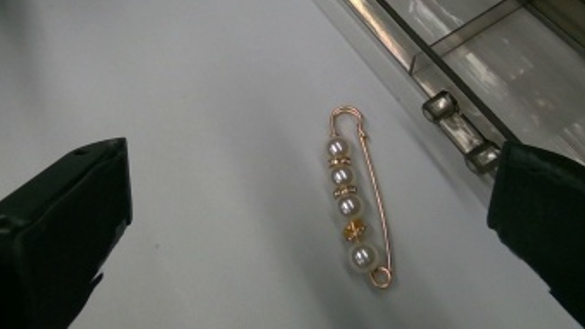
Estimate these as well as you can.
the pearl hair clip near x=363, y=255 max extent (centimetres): 8
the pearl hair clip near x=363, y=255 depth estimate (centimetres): 14
